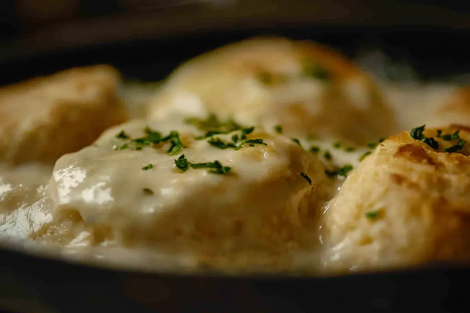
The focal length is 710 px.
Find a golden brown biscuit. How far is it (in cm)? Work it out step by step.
Position in the image: (281, 90)
Opposite edges: (170, 75), (386, 105)
Apparent size = sqrt((386 - 170)^2 + (105 - 75)^2) = 218 px
Physical size ≈ 6.2 cm
Distance = focal length * physical size / apparent size = 710 * 6.2 / 218 = 20.2 cm
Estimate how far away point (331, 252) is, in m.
0.14
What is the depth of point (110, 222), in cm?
14.2
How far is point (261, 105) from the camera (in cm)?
19.0
